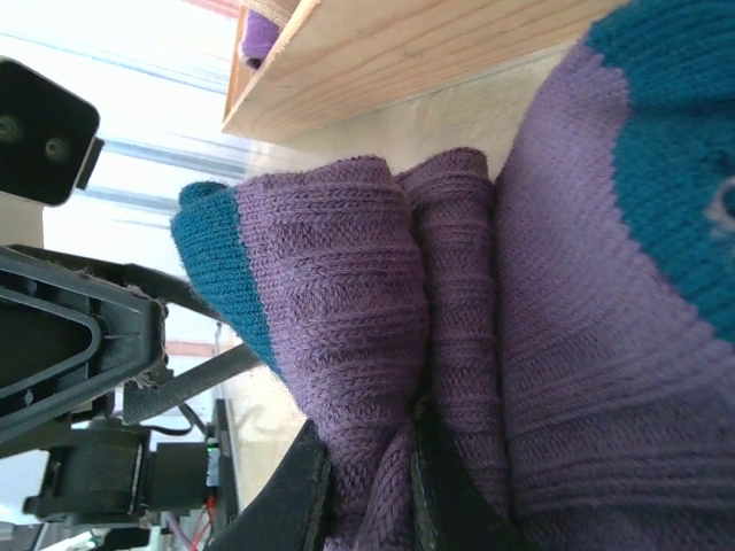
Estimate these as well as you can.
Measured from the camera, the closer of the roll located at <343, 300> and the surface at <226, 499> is the roll located at <343, 300>.
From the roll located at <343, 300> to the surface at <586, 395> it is 4.1 cm.
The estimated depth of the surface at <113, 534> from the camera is 38.4 cm.
